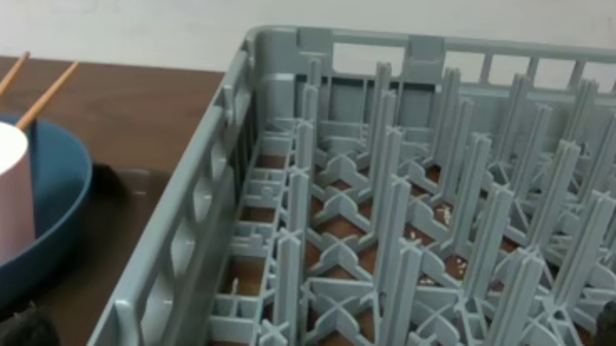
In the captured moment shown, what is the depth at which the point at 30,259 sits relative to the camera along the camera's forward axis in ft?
0.96

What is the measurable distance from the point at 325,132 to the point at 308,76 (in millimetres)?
52

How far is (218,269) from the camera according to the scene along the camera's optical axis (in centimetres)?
31.8

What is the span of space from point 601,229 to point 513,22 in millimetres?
342

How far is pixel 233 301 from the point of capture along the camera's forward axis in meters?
0.30

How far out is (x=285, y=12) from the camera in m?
0.57

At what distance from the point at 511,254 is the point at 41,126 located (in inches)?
13.35

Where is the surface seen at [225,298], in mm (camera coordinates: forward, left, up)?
(305, 46, -70)

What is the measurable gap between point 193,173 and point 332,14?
1.184 feet

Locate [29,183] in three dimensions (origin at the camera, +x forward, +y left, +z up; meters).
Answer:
(0.299, 0.153, -0.005)

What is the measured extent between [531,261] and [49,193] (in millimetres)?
317

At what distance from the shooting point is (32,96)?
541 millimetres

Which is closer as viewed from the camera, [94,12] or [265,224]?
[265,224]

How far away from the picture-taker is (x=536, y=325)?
0.29 meters

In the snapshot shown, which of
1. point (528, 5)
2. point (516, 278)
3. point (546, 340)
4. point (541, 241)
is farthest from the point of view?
point (528, 5)

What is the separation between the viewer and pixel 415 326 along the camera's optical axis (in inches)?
11.82

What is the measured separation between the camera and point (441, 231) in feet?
1.22

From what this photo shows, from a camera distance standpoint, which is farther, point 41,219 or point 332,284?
point 41,219

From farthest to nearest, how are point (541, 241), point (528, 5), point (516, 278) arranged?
point (528, 5)
point (541, 241)
point (516, 278)

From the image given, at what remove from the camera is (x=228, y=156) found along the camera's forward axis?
34.0 centimetres

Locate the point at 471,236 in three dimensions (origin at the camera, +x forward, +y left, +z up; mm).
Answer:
(374, -113, -44)

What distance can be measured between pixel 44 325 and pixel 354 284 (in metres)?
0.23

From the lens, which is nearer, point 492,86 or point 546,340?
point 546,340
